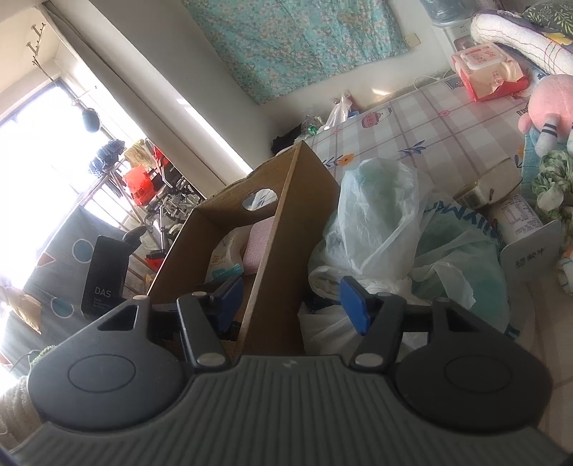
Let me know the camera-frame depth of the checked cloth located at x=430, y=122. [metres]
0.437 metres
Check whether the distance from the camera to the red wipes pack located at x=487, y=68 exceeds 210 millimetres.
Yes
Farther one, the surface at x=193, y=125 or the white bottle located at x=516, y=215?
The surface at x=193, y=125
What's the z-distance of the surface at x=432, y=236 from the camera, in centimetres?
19.6 centimetres
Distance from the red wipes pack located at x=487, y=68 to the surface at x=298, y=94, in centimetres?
181.6 centimetres
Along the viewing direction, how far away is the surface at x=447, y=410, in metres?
0.036 metres
